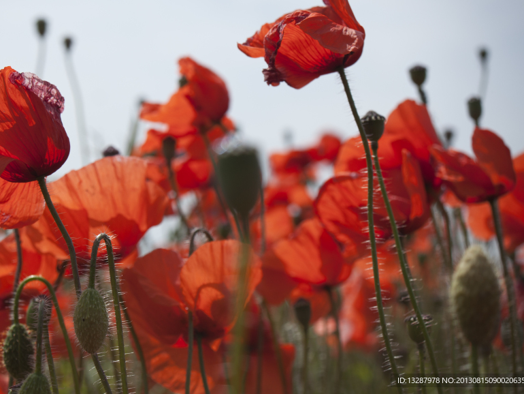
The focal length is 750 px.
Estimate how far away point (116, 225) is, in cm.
27.9
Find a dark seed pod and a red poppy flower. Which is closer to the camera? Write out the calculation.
Dark seed pod: pixel (90, 320), depth ≈ 21.1 cm
Red poppy flower: pixel (3, 143), depth ≈ 23.2 cm
Comparison: 21.1 < 23.2
Closer: dark seed pod
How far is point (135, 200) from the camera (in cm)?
27.8
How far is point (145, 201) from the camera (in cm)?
28.0
